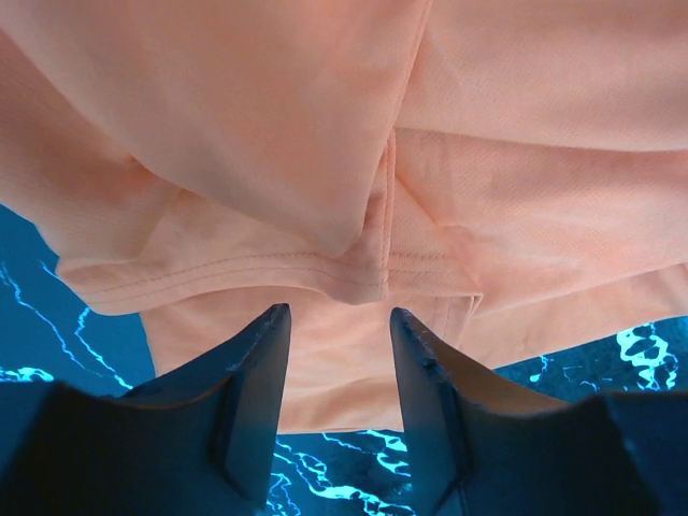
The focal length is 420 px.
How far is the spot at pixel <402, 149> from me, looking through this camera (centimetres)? 16.1 centimetres.
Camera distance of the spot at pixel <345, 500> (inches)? 11.8 inches from the camera.
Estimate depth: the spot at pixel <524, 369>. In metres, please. The spot at pixel <524, 369> sits about 0.246 metres away.
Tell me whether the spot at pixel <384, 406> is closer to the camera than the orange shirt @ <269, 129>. no
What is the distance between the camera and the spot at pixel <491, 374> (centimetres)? Maybe 8.7 centimetres.
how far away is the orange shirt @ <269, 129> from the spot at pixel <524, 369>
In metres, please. Approximately 0.203 metres.
